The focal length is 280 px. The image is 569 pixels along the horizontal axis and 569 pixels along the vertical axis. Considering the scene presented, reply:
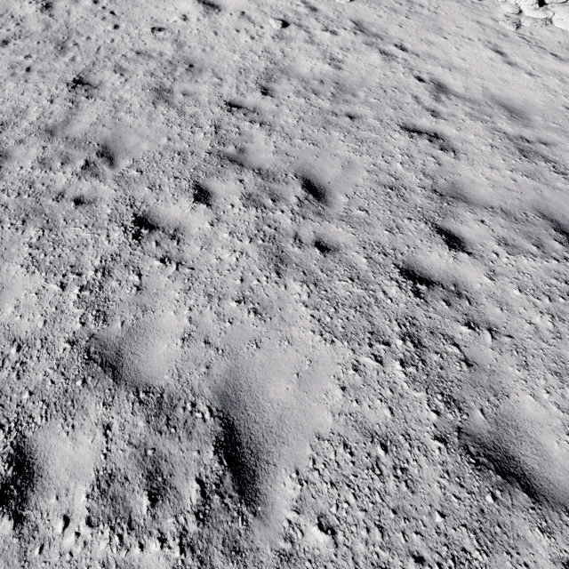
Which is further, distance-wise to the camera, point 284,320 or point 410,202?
point 410,202

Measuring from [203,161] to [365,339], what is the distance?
448 cm

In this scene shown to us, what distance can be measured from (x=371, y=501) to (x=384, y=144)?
610 centimetres

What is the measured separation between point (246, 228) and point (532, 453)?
4.24 meters

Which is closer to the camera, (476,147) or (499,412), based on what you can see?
(499,412)

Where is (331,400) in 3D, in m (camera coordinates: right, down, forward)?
(0.49, 1.21, 2.96)

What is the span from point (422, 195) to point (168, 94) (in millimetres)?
6484

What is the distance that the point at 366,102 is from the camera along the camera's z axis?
22.8 feet

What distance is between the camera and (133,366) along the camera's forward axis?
315 centimetres

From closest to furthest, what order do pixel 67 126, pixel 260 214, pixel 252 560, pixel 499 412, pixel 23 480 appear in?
pixel 252 560 → pixel 23 480 → pixel 499 412 → pixel 260 214 → pixel 67 126

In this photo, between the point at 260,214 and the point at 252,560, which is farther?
the point at 260,214

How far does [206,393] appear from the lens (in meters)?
3.00

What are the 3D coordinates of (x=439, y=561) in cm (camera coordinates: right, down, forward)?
(123, 220, 226)

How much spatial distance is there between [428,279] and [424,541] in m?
2.83

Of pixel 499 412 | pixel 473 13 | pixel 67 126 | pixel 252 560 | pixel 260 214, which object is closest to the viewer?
pixel 252 560

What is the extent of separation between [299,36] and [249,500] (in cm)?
1176

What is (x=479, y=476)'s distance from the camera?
2.60 meters

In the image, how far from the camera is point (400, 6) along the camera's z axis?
10.4 metres

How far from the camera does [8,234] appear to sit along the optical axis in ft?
14.1

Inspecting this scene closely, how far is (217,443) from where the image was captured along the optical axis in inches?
107

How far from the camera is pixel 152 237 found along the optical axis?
4.30 meters

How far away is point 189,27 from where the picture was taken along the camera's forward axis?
926 centimetres

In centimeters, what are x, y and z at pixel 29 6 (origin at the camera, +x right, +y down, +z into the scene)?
(-877, -957, 980)
